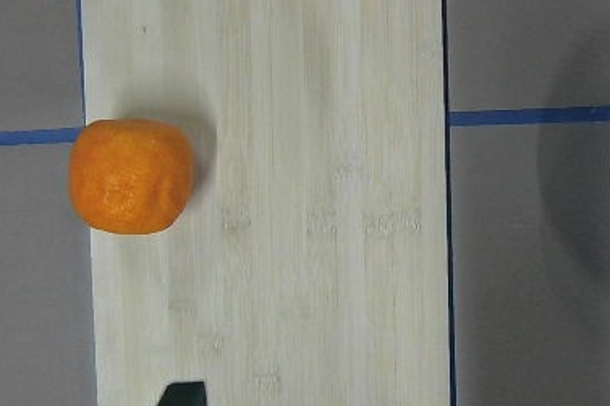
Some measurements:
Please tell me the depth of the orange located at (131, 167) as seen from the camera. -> 0.439 meters
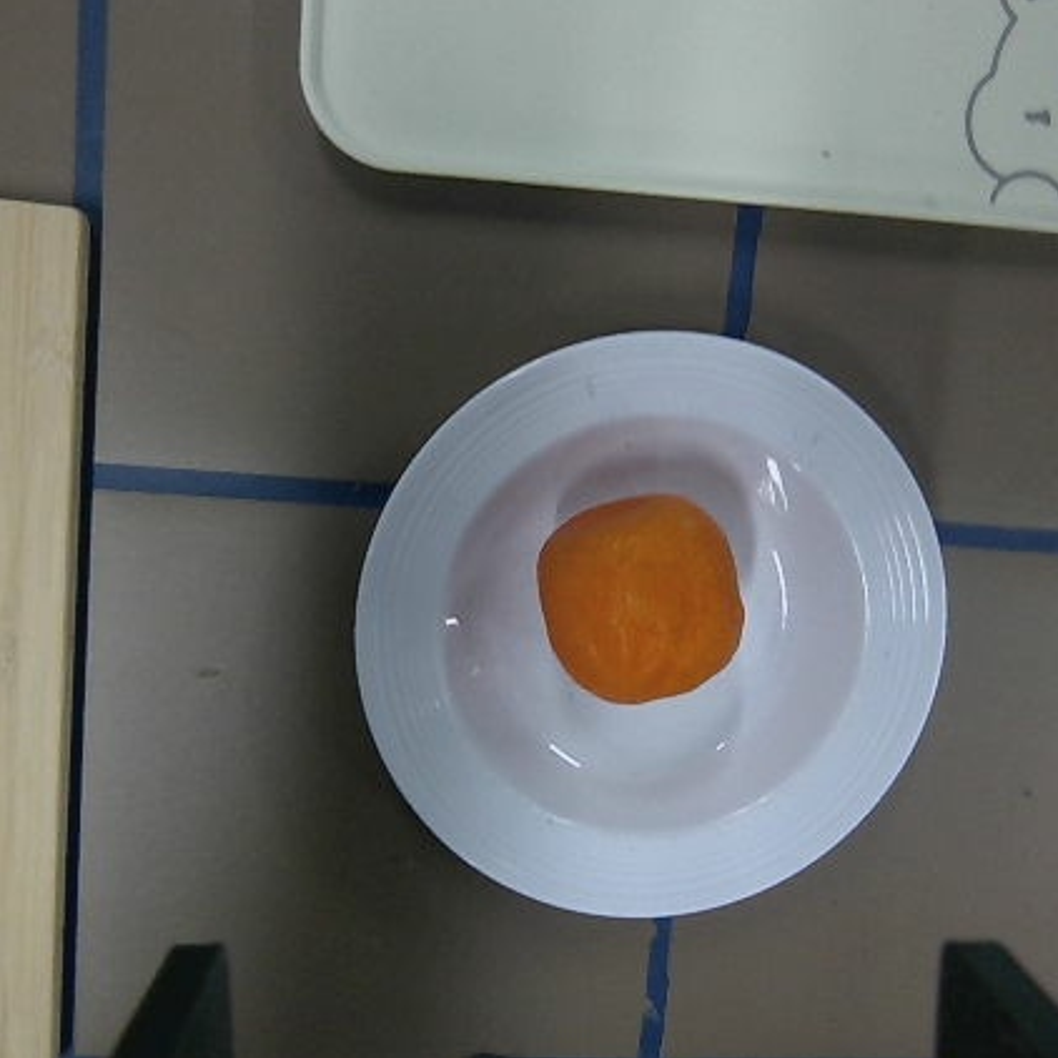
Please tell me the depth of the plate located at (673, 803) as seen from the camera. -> 0.458 meters
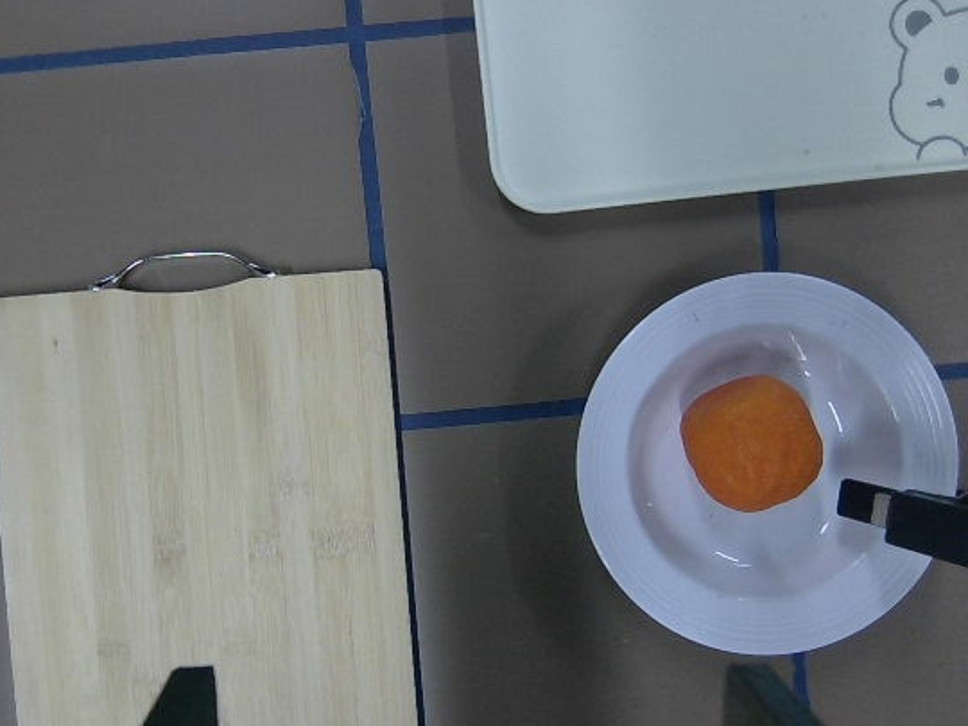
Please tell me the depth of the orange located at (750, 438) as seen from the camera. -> 0.451 meters
